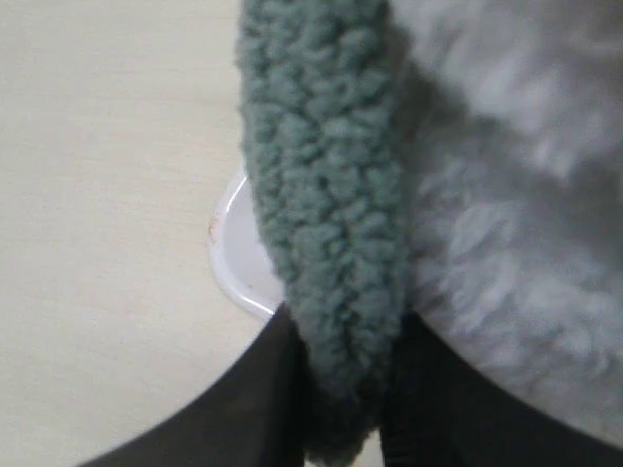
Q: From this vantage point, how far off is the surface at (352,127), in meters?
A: ~0.090 m
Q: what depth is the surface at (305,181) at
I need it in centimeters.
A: ~9.4 cm
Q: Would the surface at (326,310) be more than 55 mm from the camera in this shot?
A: Yes
